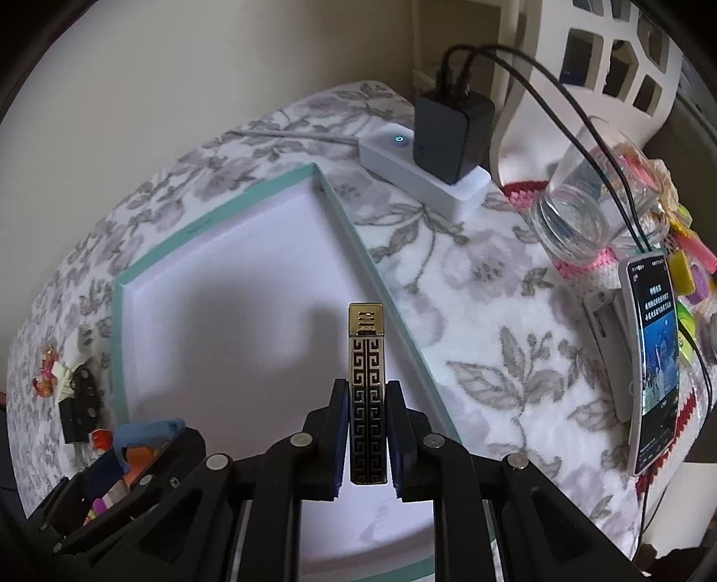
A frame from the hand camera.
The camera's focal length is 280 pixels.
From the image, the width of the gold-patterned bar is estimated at 14 millimetres.
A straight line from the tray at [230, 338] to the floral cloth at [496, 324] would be 186 millimetres long.
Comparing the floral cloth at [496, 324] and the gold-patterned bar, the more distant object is the floral cloth.
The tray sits 184 millimetres from the camera.
